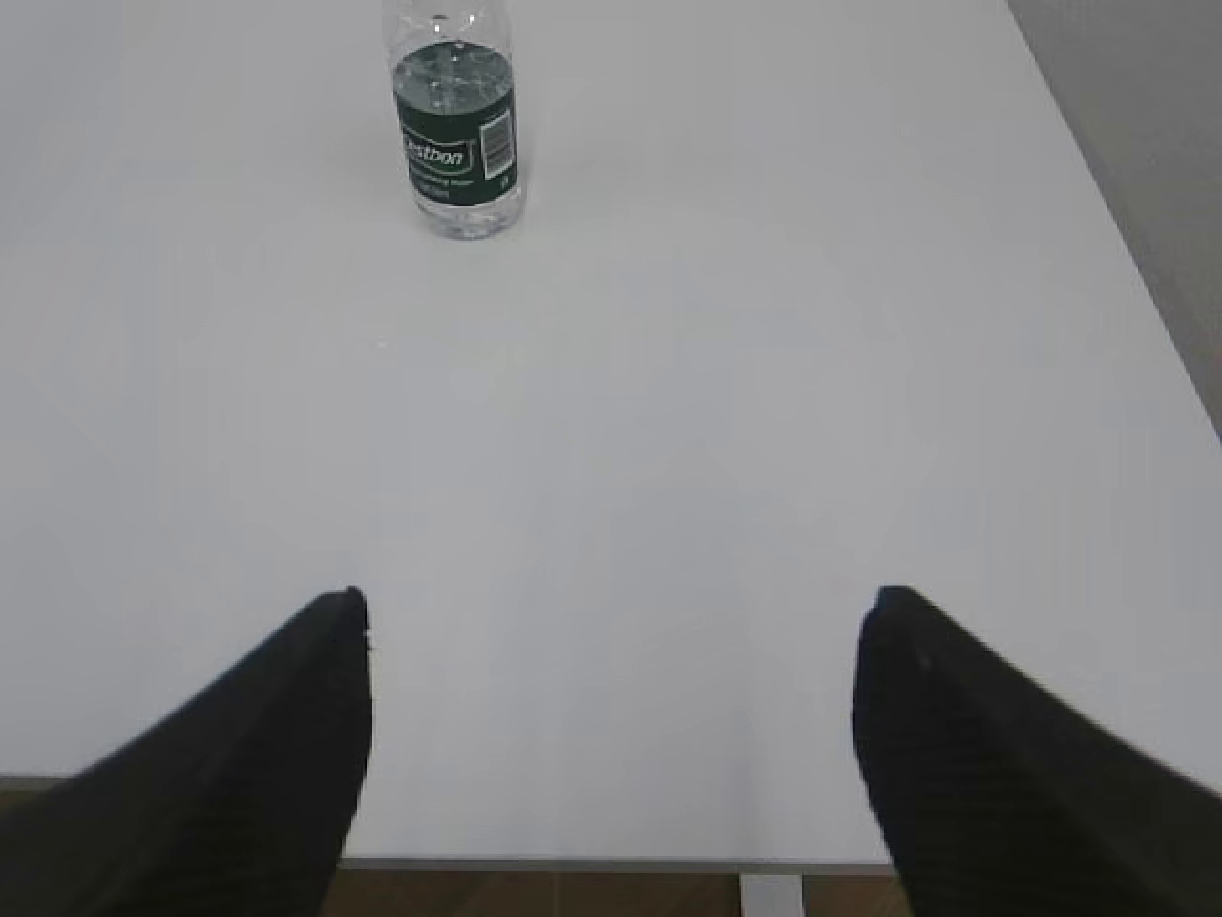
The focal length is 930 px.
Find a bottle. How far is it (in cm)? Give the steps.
Position in the image: (451, 71)
Edge pixels: (402, 122), (514, 112)
Apparent size = √((514 − 402)² + (122 − 112)²) = 112 px
Actual size ≈ 5.3 cm
Depth = focal length × actual size ÷ apparent size = 930 × 5.3 ÷ 112 = 44.0 cm
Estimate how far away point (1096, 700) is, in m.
0.352
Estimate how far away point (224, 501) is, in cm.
39.7
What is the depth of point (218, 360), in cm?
44.5
